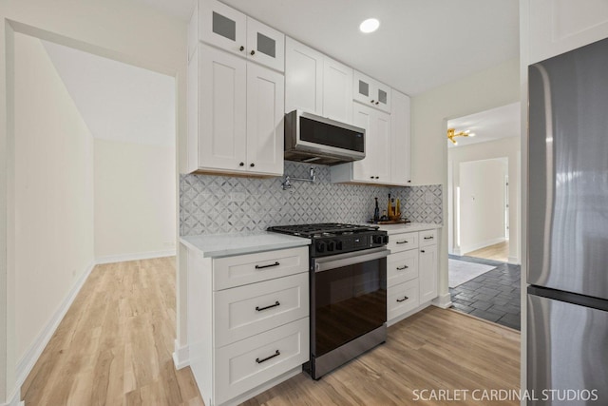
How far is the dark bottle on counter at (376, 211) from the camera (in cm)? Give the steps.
Endpoints: (377, 197), (375, 222)
True size ≈ 32.1 cm
Size in pixels = √((377 − 375)² + (222 − 197)²) = 25 px
Focal length ≈ 250 px
Distance = focal length × true size ÷ size in pixels = 250 × 32.1 ÷ 25 = 321.0 cm
